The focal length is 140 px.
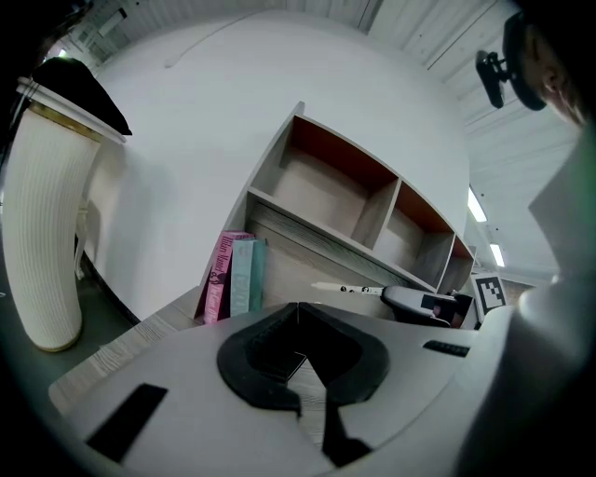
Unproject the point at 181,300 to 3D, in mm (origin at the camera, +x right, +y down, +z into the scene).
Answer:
(-304, 170, 287)

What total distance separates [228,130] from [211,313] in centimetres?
53.5

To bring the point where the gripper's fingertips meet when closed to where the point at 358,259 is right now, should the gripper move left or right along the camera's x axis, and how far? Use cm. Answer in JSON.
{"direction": "right", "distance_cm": 18.2}

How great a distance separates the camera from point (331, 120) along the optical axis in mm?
409

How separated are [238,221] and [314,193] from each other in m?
0.23

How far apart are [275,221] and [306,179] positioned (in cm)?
16.1

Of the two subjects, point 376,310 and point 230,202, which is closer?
point 230,202

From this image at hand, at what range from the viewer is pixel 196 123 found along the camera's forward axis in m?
0.37

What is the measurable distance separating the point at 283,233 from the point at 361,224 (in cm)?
23.2

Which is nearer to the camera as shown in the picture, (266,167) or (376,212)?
(266,167)

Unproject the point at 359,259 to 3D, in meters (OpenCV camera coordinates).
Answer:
(0.196, 0.074, 0.412)

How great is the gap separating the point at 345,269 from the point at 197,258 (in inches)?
18.39

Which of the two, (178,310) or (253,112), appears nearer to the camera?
(178,310)

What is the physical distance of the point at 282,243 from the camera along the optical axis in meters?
0.41

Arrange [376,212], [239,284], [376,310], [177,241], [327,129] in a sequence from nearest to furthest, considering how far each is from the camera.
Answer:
[239,284] < [327,129] < [376,212] < [177,241] < [376,310]

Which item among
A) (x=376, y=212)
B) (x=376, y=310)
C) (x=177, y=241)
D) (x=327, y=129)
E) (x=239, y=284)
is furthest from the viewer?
(x=376, y=310)

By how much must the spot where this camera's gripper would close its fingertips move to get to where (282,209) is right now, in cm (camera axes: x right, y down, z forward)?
(-3.8, -10.9, 17.7)

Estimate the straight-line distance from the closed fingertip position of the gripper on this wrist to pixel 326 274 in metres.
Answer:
0.33

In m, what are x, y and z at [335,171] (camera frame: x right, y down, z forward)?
(0.124, -0.205, 0.416)

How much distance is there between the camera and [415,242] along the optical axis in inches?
17.79

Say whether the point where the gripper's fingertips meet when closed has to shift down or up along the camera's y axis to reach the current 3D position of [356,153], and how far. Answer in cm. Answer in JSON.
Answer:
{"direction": "up", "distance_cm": 25.8}

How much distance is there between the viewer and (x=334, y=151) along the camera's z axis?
1.106ft

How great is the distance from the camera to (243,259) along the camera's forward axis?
234 millimetres

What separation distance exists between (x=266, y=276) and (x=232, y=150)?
1.351 ft

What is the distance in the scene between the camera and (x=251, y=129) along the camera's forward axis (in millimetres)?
387

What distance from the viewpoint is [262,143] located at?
0.39 m

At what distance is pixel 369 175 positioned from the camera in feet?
1.18
